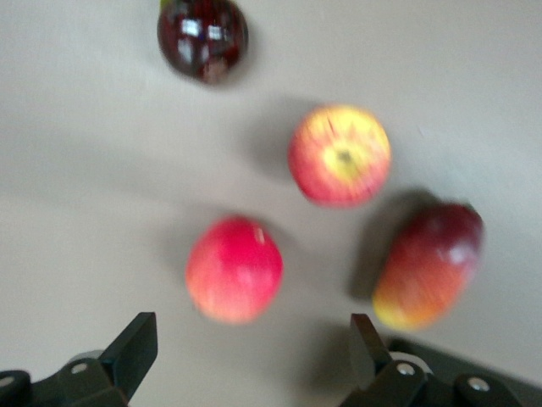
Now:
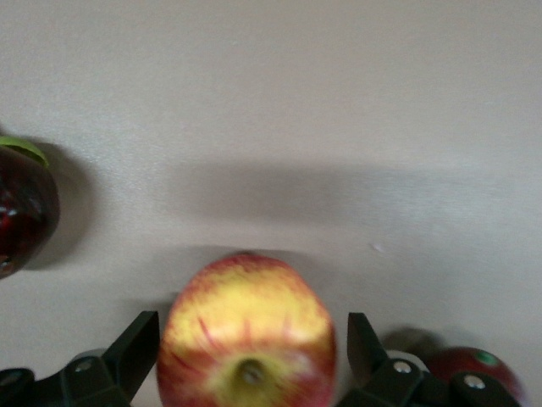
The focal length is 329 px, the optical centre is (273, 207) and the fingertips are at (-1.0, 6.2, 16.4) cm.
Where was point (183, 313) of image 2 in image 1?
[319, 116]
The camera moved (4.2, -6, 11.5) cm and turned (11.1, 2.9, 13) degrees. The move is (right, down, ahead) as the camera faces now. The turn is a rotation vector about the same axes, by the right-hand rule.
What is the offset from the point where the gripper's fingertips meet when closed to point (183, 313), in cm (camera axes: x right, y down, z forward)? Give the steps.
In image 1: (319, 116)
Lens distortion: small
With the camera's turn undone = (319, 116) rotated by (-11.1, -2.9, -13) degrees = (287, 176)
Disparity in y = 176 - 313 = -137 px
Pixels from centre = 176 - 207 = -31 px
Depth = (focal length × move down - pixels from centre × move ahead) / disparity = (329 × (-6) - (-31) × 11.5) / (-137) = (-1974 - (-356.5)) / (-137) = -1617.5 / (-137) = 11.8 cm
Right of the camera = (x - centre x) × depth / focal length = (183 - 273) × 11.8 / 329 = -3.2 cm
Down from the camera = (y - centre y) × depth / focal length = (313 - 207) × 11.8 / 329 = 3.8 cm
From the fingertips = (right, down, depth) - fingertips = (-3.2, 3.8, 11.8) - (-1.0, 6.2, 16.4) = (-2.2, -2.4, -4.6) cm
Is that point where the fingertips would close? no
